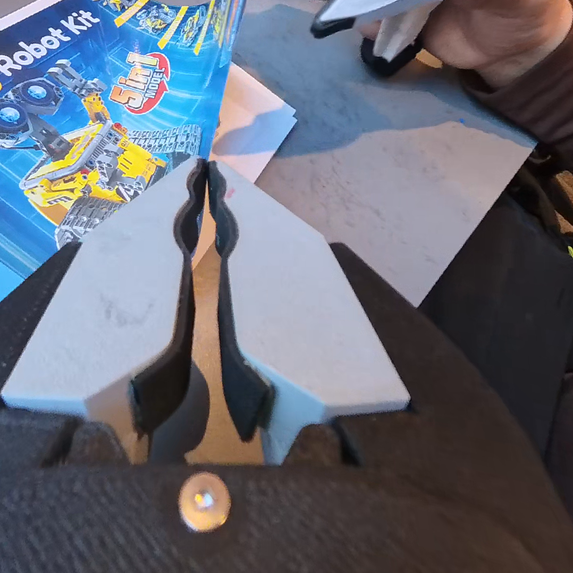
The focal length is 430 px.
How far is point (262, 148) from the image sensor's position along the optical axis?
0.667 ft

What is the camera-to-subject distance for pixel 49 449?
0.194ft

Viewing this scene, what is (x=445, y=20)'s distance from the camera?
25.2 cm

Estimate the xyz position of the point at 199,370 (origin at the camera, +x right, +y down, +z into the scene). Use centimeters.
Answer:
(-3.2, 2.7, 15.7)

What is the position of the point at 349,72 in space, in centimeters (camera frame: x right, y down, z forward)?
(4.0, -14.0, 26.6)

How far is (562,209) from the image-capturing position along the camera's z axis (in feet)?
4.980

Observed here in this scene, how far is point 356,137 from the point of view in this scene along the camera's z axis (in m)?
0.245

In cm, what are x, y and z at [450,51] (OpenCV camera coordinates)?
(10.2, -15.1, 26.9)

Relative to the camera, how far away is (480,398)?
0.250ft

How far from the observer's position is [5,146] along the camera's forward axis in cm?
13.7

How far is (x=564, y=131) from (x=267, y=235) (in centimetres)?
32.7

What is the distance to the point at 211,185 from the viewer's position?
0.119 m

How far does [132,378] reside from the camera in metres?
0.068
